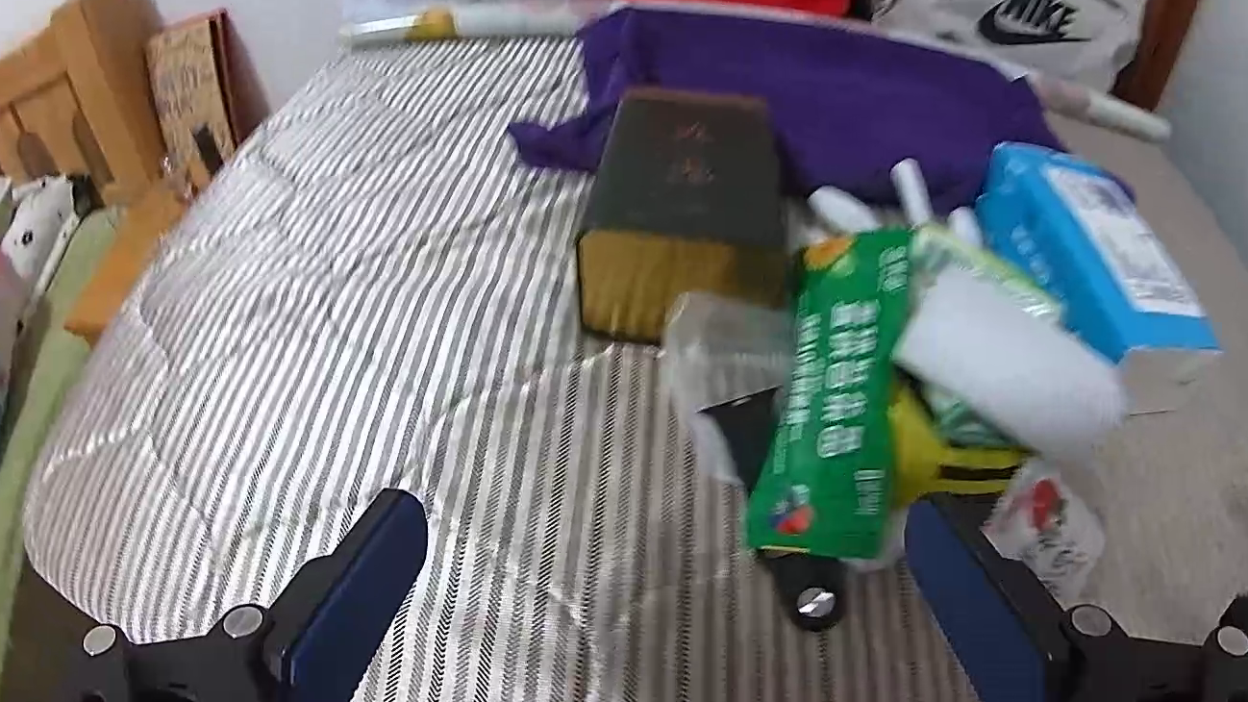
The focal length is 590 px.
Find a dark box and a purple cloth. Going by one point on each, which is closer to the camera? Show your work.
Dark box: at (686, 210), depth ≈ 21.7 cm
Purple cloth: at (802, 94), depth ≈ 41.8 cm
Compare the depths: 21.7 < 41.8
Closer: dark box
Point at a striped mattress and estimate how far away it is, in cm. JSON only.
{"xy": [340, 335], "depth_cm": 24.7}
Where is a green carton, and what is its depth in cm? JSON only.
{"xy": [831, 392], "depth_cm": 20.2}
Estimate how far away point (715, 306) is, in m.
0.23
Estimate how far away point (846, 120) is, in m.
0.40
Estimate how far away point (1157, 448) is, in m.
0.23
